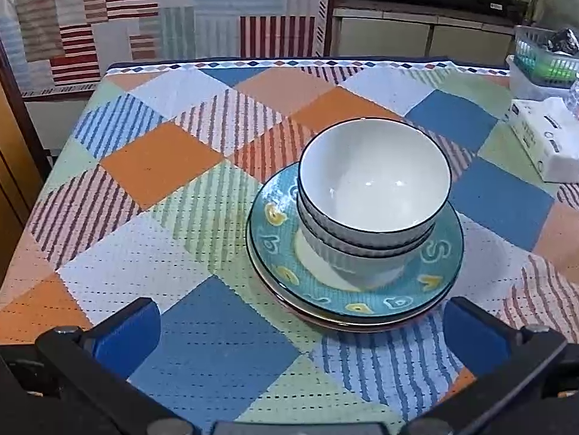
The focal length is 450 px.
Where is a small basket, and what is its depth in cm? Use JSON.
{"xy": [557, 70], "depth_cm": 60.7}
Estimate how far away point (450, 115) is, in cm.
63.9
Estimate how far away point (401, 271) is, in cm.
38.1
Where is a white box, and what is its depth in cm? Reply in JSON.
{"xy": [560, 146], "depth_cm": 50.7}
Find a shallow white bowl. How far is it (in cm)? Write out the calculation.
Position in the image: (372, 178)
Edge pixels: (298, 172), (448, 193)
Size in the image = sqrt((448 - 298)**2 + (193 - 172)**2) = 151 px
True size ~ 11.6 cm
Distance from the camera = focal length * true size / size in the image = 450 * 11.6 / 151 = 34.6 cm
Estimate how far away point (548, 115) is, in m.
0.559
